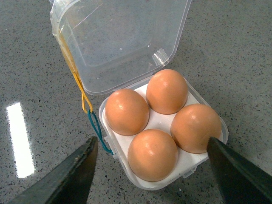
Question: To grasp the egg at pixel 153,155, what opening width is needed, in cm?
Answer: 4.0 centimeters

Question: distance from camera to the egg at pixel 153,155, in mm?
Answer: 127 millimeters

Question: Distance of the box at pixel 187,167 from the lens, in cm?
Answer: 14.2 centimeters

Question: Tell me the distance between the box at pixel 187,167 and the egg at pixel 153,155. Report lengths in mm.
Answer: 37 millimeters

